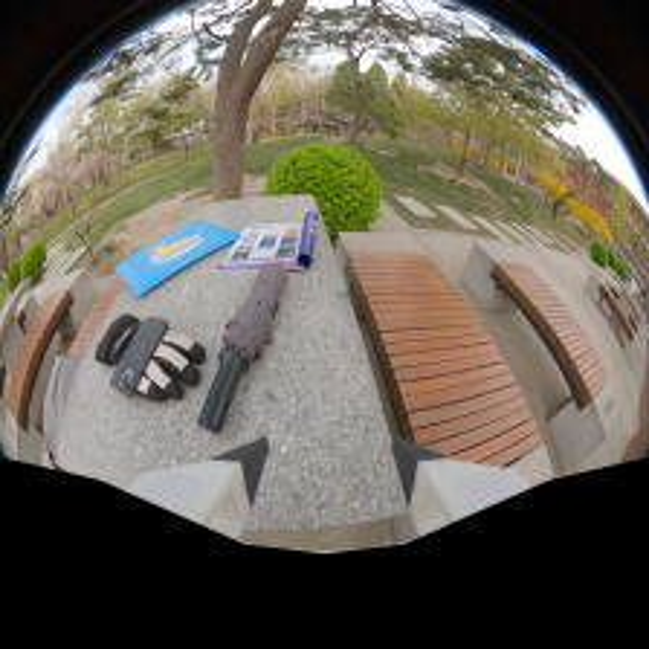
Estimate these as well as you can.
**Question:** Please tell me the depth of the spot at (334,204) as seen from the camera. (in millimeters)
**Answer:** 1743 millimeters.

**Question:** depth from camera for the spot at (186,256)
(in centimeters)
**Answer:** 55.6 centimeters.

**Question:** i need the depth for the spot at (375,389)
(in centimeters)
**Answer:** 34.2 centimeters.

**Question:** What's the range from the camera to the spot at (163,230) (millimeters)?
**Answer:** 2330 millimeters.

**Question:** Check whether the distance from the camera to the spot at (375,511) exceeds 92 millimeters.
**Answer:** Yes.

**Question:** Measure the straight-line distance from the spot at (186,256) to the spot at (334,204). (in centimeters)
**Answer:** 146.0 centimeters.

